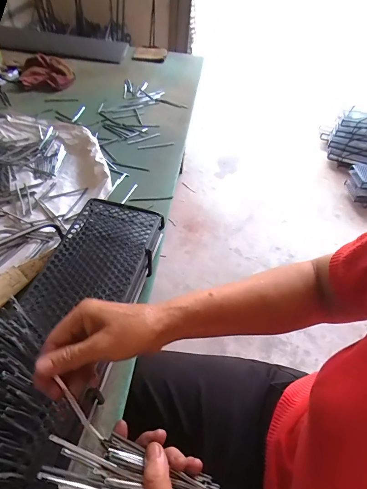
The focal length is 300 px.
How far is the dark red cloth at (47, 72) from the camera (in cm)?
102.0
